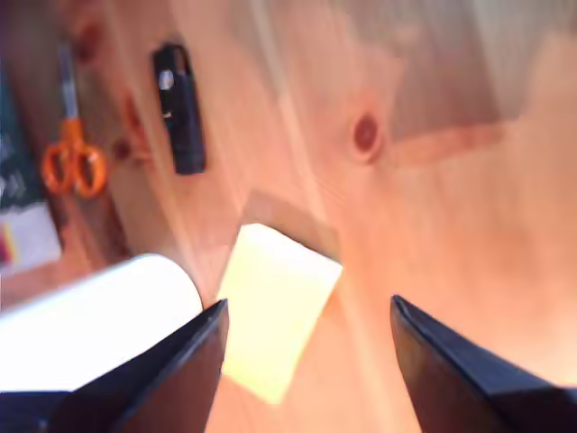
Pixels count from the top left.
will need to grip the sponge, how wide is it
Answer:
5.6 cm.
Estimate the distance between the camera and the sponge.
Answer:
21.0 cm.
